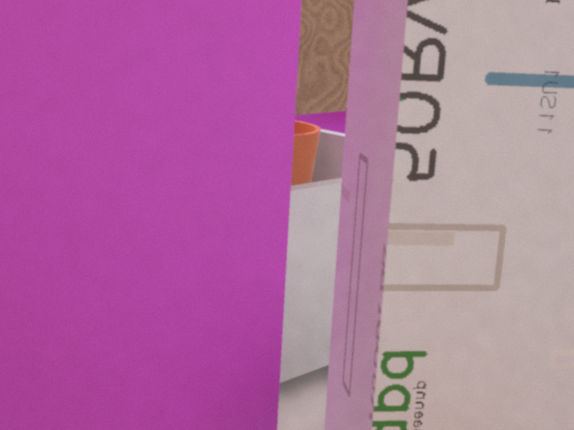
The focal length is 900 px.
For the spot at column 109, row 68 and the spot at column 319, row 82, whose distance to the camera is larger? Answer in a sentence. It's the spot at column 319, row 82.
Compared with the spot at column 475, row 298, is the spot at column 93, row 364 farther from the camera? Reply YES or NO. YES
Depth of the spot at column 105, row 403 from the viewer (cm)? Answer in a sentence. It's 34.4cm away.
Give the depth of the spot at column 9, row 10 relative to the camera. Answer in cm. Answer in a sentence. The spot at column 9, row 10 sits about 28.3cm away.
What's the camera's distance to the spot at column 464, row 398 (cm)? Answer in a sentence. That's 23.4cm.
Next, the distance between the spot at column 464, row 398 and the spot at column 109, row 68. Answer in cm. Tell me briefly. About 16.7cm, straight-line.
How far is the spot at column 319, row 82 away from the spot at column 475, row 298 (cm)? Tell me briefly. Somewhere around 21.2cm.
